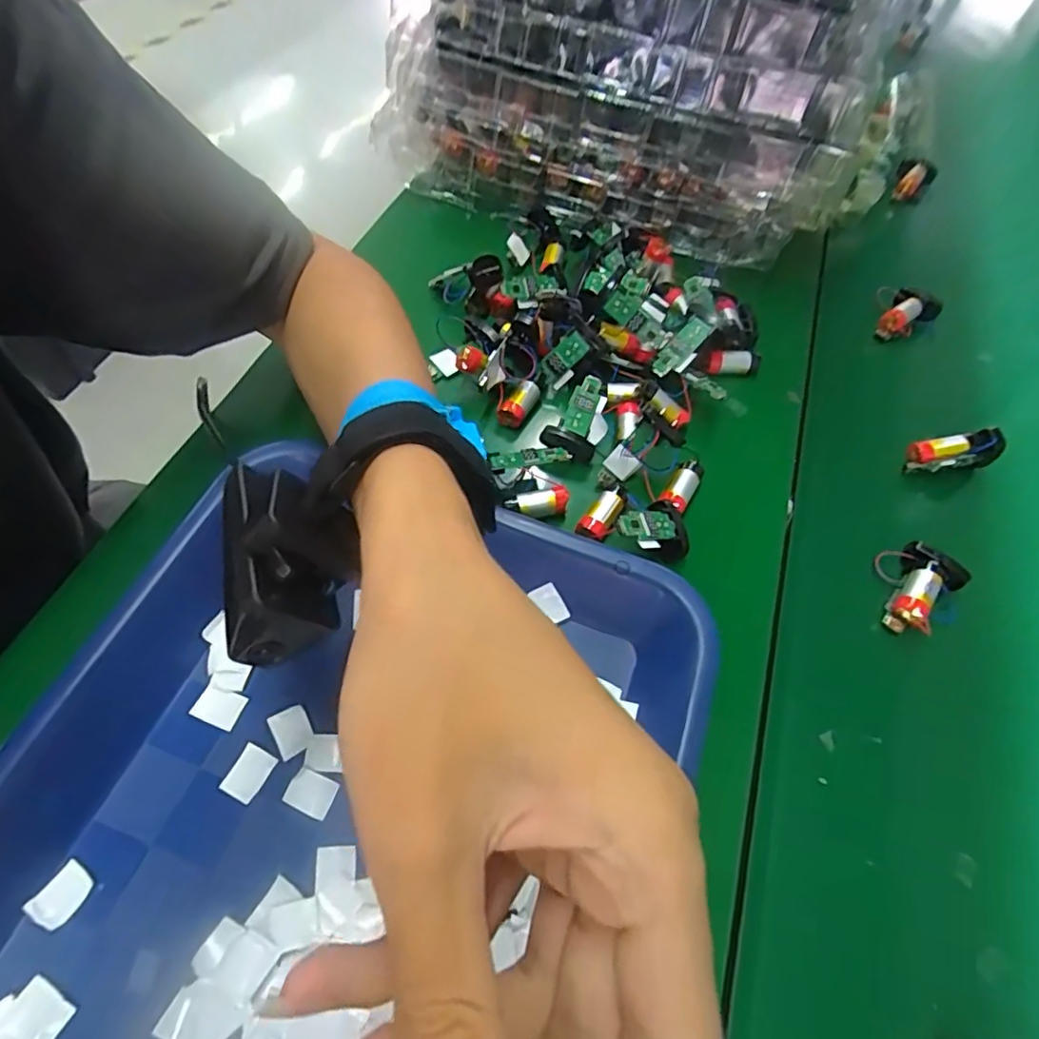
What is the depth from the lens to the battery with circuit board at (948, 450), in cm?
36.5
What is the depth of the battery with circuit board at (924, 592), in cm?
32.1
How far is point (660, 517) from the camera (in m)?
0.31
